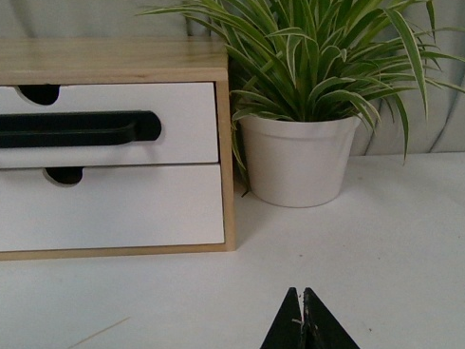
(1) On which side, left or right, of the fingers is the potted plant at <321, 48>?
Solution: I'd say right.
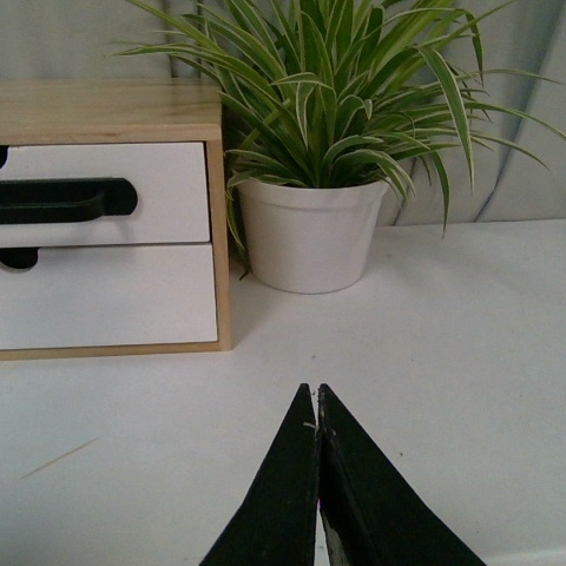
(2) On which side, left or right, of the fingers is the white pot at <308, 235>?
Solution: I'd say right.
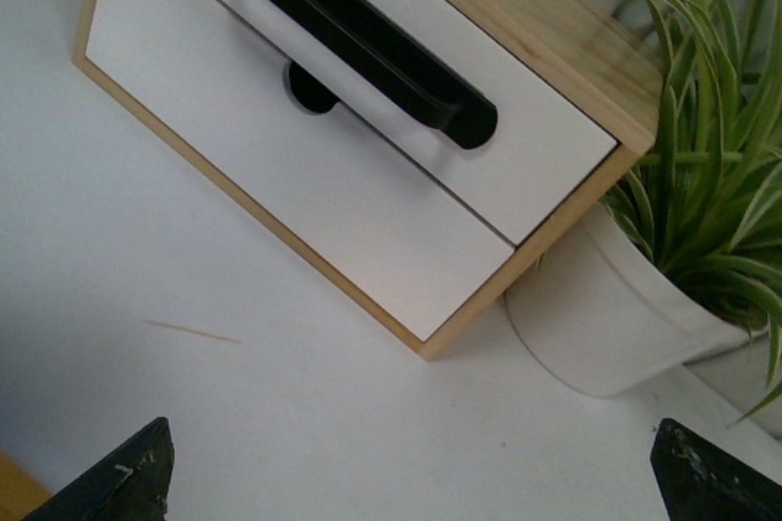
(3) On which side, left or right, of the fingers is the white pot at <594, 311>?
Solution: I'd say right.
